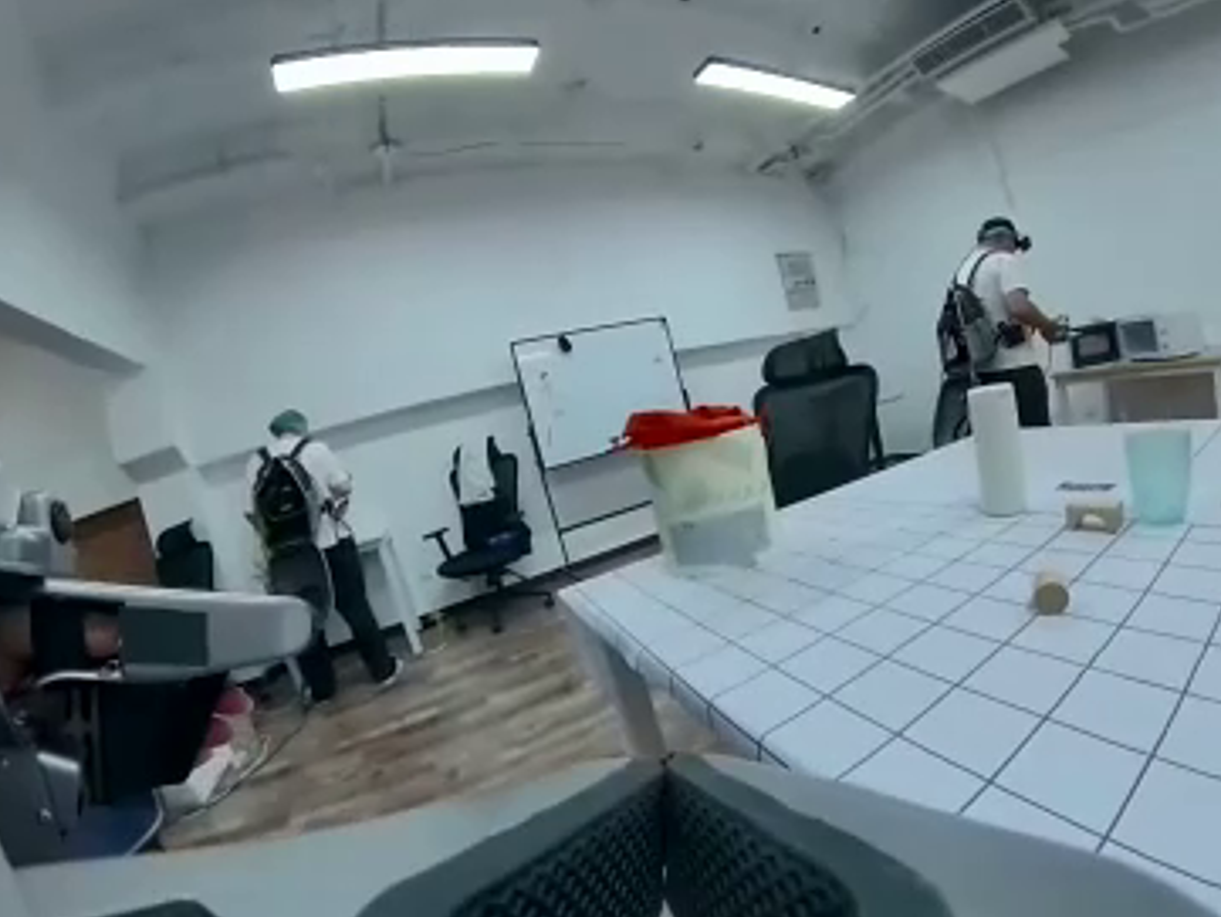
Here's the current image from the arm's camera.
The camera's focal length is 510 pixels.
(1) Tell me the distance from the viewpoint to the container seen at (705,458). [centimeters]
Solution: 65.7 cm
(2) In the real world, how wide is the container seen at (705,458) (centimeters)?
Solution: 15.0 cm
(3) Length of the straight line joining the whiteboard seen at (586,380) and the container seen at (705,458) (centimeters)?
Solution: 303.8 cm
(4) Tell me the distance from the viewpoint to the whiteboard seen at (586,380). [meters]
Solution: 3.517 m
